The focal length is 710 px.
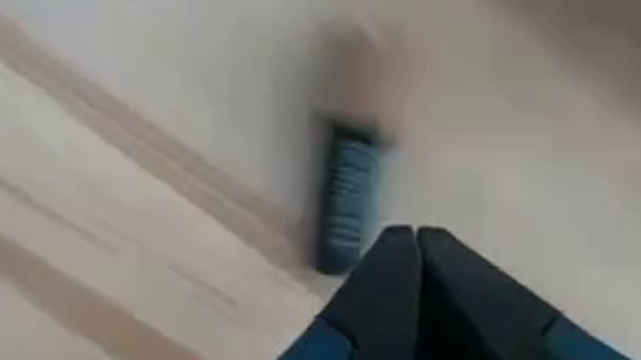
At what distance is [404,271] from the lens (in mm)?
87

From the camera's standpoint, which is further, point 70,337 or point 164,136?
point 70,337

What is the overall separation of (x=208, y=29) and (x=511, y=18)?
5.8 centimetres

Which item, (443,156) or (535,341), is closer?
(535,341)

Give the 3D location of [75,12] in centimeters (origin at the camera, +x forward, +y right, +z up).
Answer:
(13.8, -4.8, 3.3)

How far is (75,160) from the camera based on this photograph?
15.0cm

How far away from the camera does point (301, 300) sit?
15.7 cm

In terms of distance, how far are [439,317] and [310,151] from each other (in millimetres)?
66

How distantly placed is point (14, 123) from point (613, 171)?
4.82 inches

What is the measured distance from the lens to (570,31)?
0.13 m

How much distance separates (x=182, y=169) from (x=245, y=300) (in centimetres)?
3.3

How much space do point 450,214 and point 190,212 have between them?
54mm

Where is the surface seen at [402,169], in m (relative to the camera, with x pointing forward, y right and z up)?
(0.143, 0.017, 0.002)

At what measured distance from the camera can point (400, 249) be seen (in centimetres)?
9.6

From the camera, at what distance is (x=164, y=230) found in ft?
0.50

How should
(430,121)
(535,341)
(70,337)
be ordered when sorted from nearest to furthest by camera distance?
(535,341) < (430,121) < (70,337)

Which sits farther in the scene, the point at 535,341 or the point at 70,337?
the point at 70,337

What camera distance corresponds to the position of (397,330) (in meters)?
0.07

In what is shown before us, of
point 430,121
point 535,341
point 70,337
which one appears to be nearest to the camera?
point 535,341

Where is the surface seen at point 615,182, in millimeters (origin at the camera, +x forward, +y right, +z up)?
(140, 59, 0)

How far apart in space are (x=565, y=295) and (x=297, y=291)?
0.06 meters

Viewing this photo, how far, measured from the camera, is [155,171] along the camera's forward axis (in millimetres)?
149

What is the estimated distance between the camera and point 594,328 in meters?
0.15
